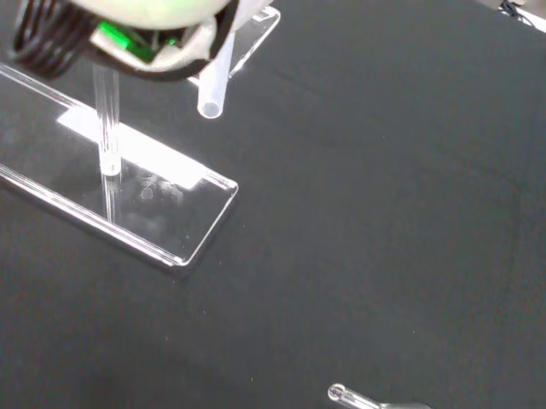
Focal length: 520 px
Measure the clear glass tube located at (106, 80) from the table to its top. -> 0.112 metres
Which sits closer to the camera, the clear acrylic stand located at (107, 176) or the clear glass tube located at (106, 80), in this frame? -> the clear glass tube
